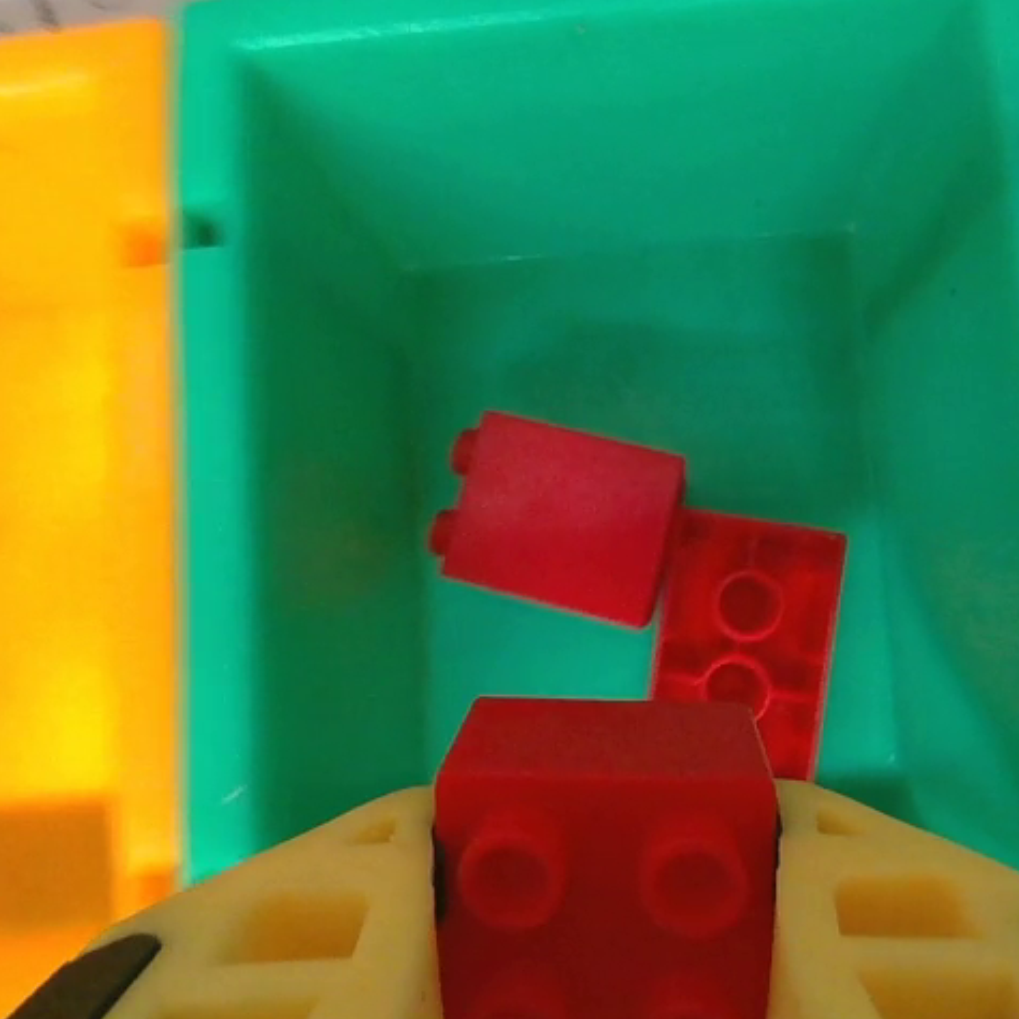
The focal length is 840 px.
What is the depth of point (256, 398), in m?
0.117
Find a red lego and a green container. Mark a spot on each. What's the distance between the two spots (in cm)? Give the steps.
Red lego: pixel (609, 826), depth ≈ 7.3 cm
Green container: pixel (770, 239), depth ≈ 18.4 cm
Gap across the image ≈ 9.6 cm
Depth gap = 18.4 - 7.3 = 11.1 cm
Distance = sqrt(gap across the image^2 + depth gap^2) = sqrt(9.6^2 + 11.1^2) = 14.7 cm
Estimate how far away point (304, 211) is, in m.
0.136
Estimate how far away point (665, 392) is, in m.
0.183
